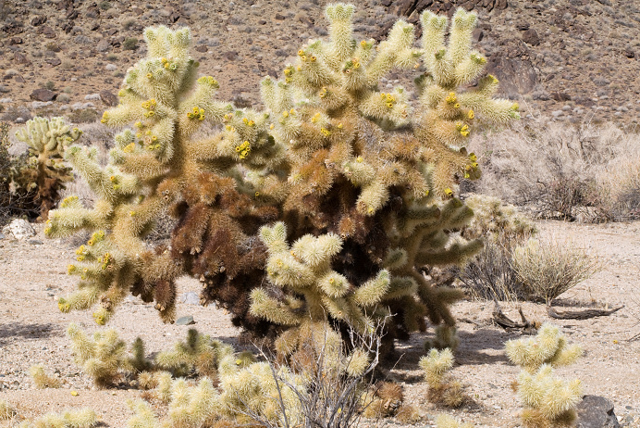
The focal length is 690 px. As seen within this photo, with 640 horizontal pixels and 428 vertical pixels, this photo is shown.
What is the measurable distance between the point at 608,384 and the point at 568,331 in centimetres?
171

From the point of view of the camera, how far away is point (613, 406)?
4.01 meters

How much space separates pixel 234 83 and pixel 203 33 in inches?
253

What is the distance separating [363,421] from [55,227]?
2216 mm

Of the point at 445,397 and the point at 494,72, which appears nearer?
the point at 445,397

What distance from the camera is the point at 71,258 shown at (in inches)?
381

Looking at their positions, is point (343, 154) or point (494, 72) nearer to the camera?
point (343, 154)

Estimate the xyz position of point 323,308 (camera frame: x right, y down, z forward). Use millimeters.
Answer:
(20, 583, 4258)

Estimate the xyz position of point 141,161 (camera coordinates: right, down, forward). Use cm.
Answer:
(-114, -33, 440)

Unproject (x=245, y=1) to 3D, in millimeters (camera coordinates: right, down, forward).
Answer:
(-4338, -12363, 40171)

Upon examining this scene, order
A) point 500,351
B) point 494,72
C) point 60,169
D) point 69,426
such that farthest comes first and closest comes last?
point 494,72 → point 60,169 → point 500,351 → point 69,426

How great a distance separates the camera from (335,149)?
4304mm

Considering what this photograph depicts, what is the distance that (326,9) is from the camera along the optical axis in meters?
4.49

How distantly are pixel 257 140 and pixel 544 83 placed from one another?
33.3m

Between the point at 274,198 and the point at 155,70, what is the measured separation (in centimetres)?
111

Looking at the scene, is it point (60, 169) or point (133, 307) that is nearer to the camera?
point (133, 307)

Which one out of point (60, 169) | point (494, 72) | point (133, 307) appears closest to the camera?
point (133, 307)

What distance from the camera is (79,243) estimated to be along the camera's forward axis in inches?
408

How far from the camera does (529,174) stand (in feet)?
46.2

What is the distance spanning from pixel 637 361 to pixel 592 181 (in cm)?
873

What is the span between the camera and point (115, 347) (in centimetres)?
467

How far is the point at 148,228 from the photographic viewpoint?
14.9 ft

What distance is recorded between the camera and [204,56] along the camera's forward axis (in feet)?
117
